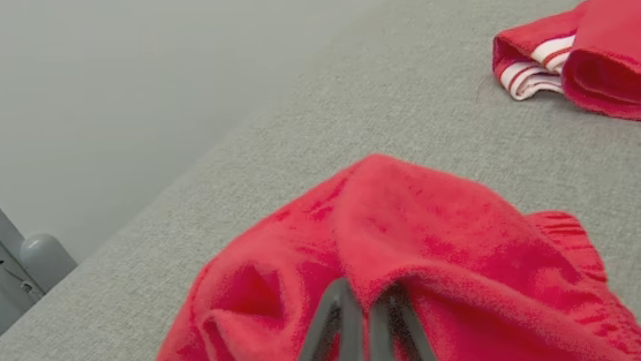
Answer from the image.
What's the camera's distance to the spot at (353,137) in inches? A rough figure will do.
15 in
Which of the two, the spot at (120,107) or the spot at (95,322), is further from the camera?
the spot at (120,107)
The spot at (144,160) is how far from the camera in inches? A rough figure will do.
27 in
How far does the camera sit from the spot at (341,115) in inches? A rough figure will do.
17 in
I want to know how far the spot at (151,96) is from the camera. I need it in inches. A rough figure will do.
26 in
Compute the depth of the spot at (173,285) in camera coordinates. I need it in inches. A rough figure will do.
12 in
